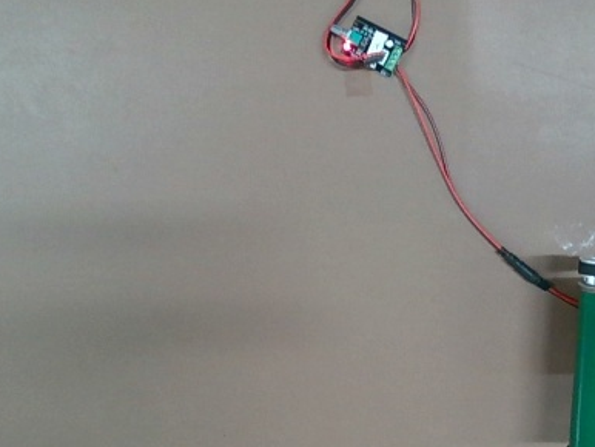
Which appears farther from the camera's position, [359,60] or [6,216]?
[6,216]

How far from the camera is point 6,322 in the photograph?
0.606 meters

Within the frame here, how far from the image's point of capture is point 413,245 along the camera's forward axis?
548 millimetres

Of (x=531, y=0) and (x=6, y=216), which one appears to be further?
(x=6, y=216)

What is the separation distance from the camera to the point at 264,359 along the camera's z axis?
0.582 metres

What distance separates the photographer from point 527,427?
0.560 m

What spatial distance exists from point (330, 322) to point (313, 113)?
7.72 inches

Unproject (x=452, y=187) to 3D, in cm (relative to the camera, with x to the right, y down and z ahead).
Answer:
(14.2, -3.3, 53.5)

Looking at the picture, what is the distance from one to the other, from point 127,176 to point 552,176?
0.390 meters

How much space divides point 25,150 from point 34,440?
28.8 cm

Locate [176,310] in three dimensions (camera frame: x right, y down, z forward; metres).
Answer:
(-0.114, 0.084, 0.585)

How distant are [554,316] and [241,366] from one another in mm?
305

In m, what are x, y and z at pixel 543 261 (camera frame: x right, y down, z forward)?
(0.230, 0.035, 0.535)

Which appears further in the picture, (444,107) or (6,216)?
(6,216)

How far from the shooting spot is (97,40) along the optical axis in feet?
1.821

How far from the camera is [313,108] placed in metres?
0.541

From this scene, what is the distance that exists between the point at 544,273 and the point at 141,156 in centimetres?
38.9

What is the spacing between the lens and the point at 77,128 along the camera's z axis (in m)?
0.569

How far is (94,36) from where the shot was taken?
55.5 cm

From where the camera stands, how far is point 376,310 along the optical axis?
561 millimetres

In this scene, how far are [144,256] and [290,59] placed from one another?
0.748 feet
